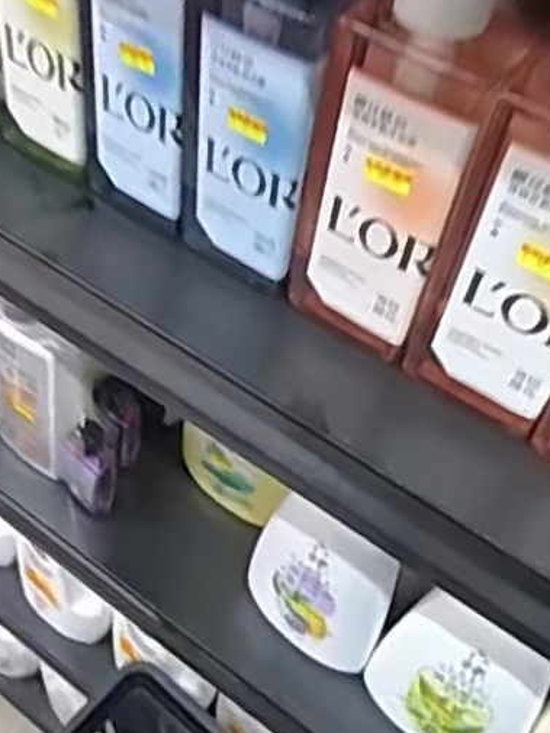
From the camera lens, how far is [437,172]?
372mm

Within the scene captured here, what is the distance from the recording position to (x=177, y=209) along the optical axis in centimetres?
49.1

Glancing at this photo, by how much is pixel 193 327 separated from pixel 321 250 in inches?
4.17

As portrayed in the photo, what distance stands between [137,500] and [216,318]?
32.6cm

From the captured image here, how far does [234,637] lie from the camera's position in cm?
75.9

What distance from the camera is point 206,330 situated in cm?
51.7

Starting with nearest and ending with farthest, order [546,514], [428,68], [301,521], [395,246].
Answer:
[428,68], [395,246], [546,514], [301,521]

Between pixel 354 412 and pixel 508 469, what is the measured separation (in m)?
0.079

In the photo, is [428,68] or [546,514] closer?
[428,68]

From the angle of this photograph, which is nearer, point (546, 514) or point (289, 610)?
point (546, 514)

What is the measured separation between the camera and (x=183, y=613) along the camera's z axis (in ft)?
2.578

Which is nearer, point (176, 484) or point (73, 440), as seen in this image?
point (73, 440)

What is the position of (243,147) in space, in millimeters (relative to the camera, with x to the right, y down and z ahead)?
(-16, -103, 425)

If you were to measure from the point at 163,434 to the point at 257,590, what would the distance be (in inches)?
6.57

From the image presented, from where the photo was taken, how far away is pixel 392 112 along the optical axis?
0.367m

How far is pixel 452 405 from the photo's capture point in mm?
468

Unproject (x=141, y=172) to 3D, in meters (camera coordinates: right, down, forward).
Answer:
(-0.072, -0.105, 0.485)

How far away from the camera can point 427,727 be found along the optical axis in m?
0.663

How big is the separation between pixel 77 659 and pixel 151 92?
2.572ft

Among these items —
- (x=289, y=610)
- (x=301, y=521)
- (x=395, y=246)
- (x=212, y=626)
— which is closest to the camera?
(x=395, y=246)

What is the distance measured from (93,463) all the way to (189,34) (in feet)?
1.319

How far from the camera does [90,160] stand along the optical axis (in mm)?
511

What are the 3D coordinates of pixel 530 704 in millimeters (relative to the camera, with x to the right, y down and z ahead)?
(161, 215, 610)
